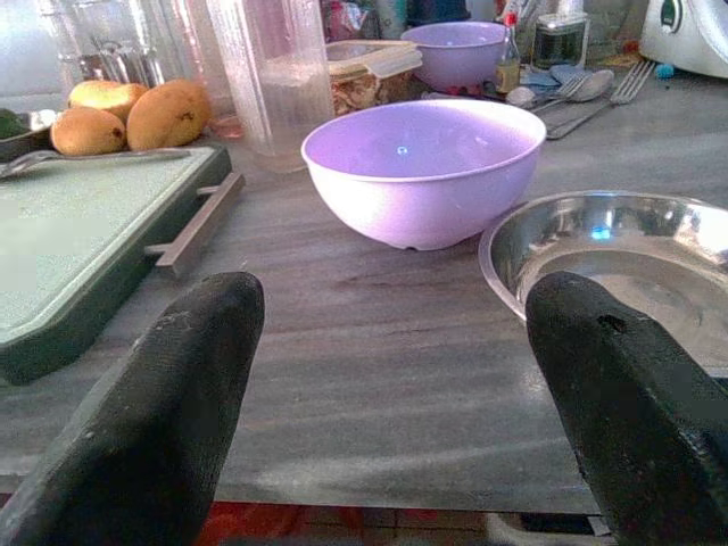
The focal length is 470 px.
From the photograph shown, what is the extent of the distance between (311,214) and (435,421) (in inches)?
7.83

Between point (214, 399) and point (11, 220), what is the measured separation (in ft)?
1.179

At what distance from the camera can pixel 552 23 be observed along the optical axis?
0.558 m

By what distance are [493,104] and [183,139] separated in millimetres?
346

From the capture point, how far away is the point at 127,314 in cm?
25.6

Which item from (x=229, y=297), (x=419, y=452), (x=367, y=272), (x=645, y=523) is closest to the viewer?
(x=645, y=523)

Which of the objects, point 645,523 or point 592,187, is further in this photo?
point 592,187

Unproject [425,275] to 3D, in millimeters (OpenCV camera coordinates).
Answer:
(32, 3, 252)

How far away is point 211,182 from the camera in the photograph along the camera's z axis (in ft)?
1.269

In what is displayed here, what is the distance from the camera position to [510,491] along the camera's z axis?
15.2 centimetres

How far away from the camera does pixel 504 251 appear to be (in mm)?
226

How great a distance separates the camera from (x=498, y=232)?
0.756ft

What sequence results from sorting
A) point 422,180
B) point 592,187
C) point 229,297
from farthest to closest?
point 592,187 > point 422,180 > point 229,297

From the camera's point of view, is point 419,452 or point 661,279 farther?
point 661,279

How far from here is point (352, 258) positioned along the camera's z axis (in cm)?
27.6

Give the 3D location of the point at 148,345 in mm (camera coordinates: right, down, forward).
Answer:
(-32, 11, 67)

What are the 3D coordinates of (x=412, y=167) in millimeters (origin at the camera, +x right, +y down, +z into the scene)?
(30, -69, 307)

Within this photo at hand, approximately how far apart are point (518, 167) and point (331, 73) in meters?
0.284

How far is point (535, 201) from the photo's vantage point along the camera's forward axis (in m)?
0.245

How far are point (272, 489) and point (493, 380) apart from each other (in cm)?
9.4

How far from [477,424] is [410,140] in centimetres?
20.5

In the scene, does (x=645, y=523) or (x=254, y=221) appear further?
(x=254, y=221)

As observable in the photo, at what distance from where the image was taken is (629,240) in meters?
0.236
